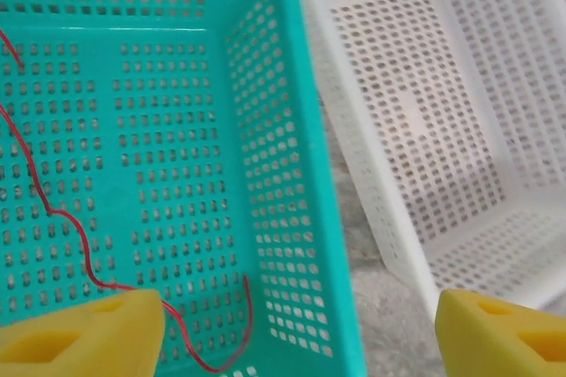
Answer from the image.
<question>To reach the teal basket at (163,104), which way would the white basket at (460,90) need to slide across the image, right or left?</question>
<answer>left</answer>
<question>Would the fingertips overshoot the white basket at (460,90) if the gripper advanced 7 in?</question>
<answer>Nope.</answer>
